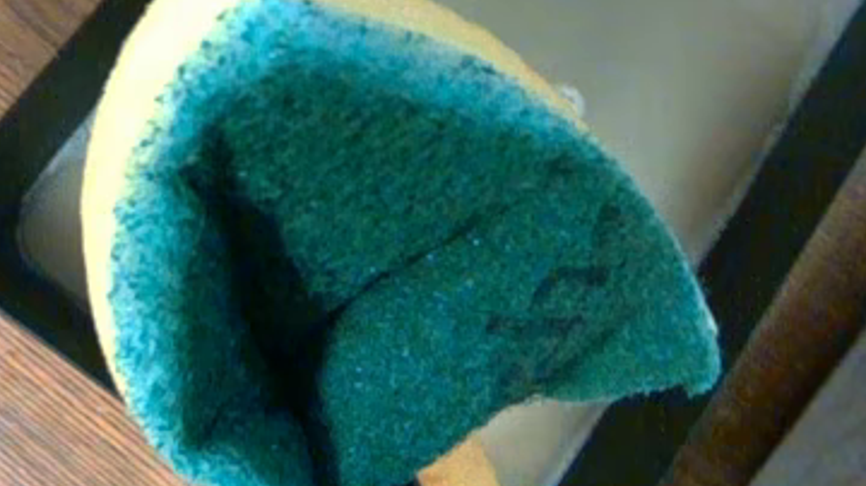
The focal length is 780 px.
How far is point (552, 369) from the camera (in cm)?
7.5
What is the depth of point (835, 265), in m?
0.256
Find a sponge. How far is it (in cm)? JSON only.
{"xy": [383, 258], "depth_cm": 7.4}
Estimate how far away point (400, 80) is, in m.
0.065
